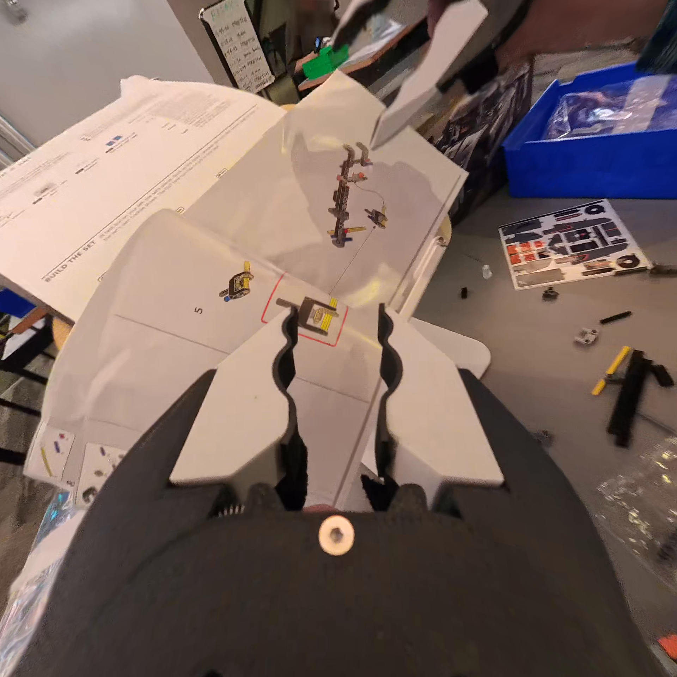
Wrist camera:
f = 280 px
the depth at pixel (106, 43) (cm)? Roughly is fine. Tell me briefly. Close to 293cm.
Tell me if pixel (338, 495) is beyond 9.1cm from the camera. Return a boolean. true
In terms of depth, which comes first from the camera: pixel (185, 372) or pixel (444, 130)? Answer in a sentence. Pixel (185, 372) sits closer.
Where along the depth axis is pixel (516, 222), counting from the camera (cm)? Roughly is fine. Tell me briefly. 50cm, roughly.
Next, the distance between pixel (106, 43) and pixel (607, 245). Use cm. Roughly is fine. Answer in a sentence. That's roughly 475cm.
Distance of pixel (607, 245) from camera < 74cm? Return a boolean. true
Less than 600cm from the camera: is that where pixel (104, 43) is? Return a boolean. true
